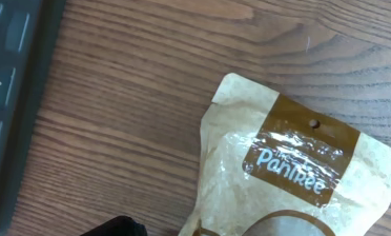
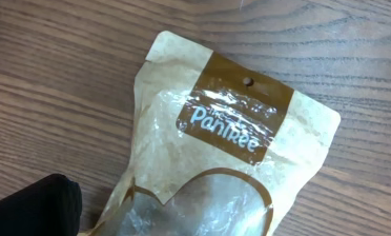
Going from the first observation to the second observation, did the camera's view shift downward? yes
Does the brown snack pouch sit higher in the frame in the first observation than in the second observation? no
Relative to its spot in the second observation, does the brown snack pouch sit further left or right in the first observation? right
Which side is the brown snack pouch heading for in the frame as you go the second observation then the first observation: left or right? right
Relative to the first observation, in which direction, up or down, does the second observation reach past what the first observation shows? down
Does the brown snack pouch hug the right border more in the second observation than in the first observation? no
